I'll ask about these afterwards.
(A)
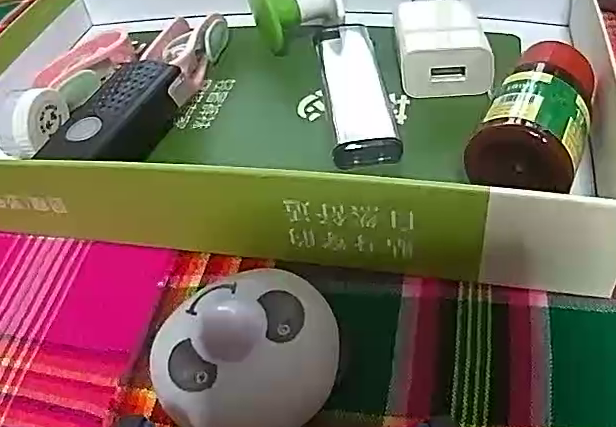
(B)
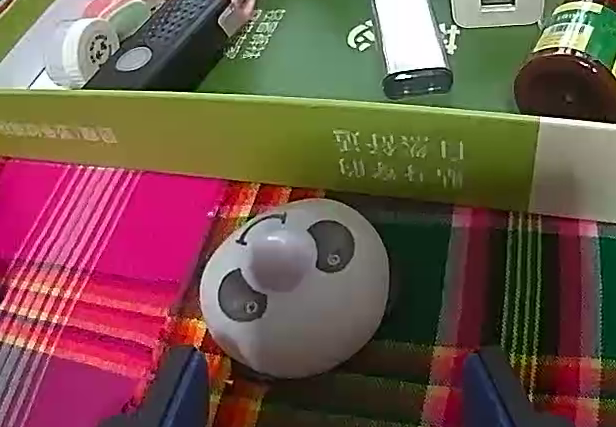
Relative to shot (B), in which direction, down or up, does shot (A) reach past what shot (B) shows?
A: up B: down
A
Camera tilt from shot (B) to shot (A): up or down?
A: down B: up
B
